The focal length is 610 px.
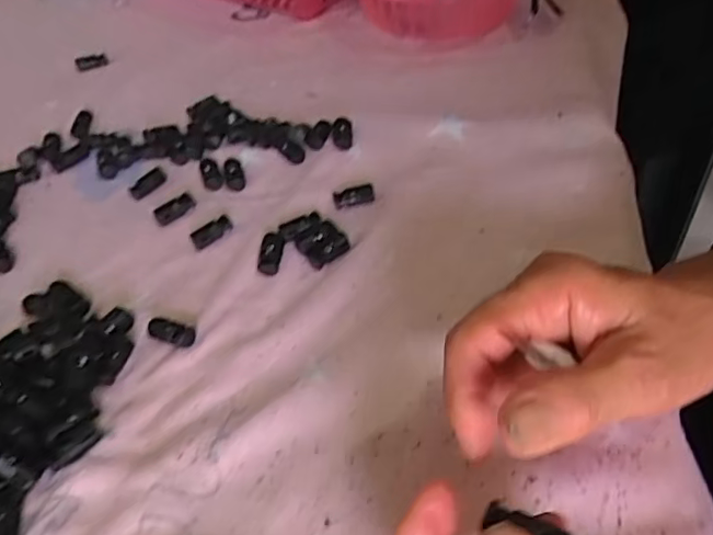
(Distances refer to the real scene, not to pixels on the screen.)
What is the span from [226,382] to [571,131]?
283 mm

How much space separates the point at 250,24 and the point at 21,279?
0.33 metres

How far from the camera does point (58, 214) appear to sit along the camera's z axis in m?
0.43

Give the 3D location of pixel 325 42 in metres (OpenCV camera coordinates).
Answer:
(-0.025, -0.197, 0.554)

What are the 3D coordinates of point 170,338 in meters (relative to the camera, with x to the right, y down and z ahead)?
(-0.099, 0.039, 0.334)

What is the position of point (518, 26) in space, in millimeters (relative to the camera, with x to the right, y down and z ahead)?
(142, -207, 533)

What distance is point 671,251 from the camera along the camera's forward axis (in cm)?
73.8

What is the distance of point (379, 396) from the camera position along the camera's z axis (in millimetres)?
300

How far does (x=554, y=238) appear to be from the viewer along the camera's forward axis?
1.181 ft

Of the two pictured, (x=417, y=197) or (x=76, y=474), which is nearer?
(x=76, y=474)

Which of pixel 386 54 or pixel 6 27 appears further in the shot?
pixel 6 27

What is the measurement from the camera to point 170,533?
263 millimetres

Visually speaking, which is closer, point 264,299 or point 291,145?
point 264,299

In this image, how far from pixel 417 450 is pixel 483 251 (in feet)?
0.45

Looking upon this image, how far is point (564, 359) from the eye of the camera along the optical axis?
21.9 cm

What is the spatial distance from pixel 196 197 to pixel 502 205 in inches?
7.96

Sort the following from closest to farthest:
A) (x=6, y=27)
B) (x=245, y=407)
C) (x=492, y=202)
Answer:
(x=245, y=407) < (x=492, y=202) < (x=6, y=27)

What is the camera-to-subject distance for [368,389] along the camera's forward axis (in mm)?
303

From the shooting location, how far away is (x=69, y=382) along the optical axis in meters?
0.32

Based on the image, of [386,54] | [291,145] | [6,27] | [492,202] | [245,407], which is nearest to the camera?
[245,407]

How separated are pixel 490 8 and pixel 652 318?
0.39m

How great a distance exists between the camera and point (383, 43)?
1.773ft

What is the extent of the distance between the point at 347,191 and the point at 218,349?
13.8cm
